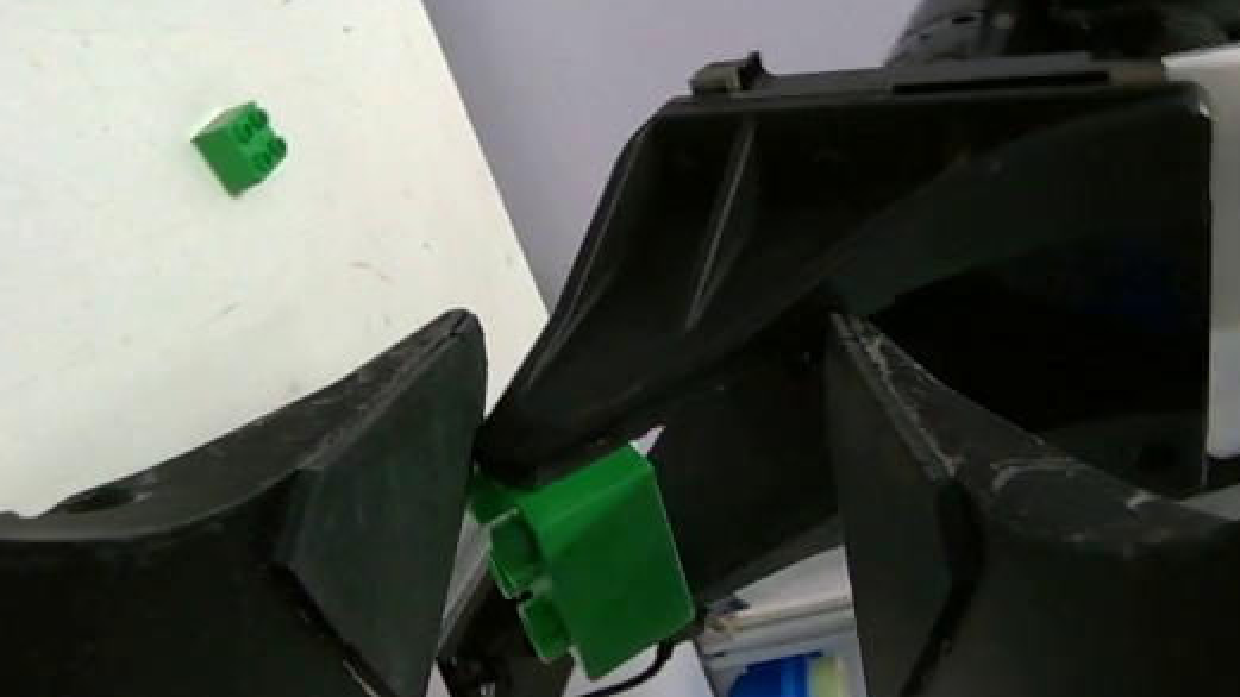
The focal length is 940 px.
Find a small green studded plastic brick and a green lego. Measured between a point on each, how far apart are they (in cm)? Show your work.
Small green studded plastic brick: pixel (241, 148), depth ≈ 43.9 cm
Green lego: pixel (579, 545), depth ≈ 13.0 cm
Difference across the image ≈ 21.2 cm
Depth difference = 43.9 - 13.0 = 30.9 cm
Distance = sqrt(difference across the image^2 + depth difference^2) = sqrt(21.2^2 + 30.9^2) = 37.5 cm
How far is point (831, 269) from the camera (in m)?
0.145
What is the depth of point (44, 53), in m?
0.368
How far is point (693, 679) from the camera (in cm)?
85.6
